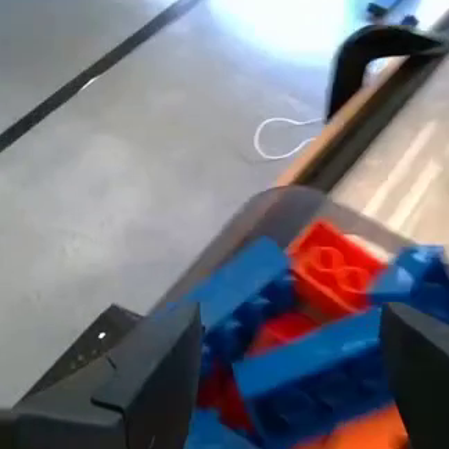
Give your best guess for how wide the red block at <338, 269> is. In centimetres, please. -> About 3.9 centimetres
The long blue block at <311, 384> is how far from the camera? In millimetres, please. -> About 157 millimetres
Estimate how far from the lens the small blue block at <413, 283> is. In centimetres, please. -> About 17.1 centimetres
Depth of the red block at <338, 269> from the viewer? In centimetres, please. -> About 18.6 centimetres
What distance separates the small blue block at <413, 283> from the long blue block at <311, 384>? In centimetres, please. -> About 5.6 centimetres
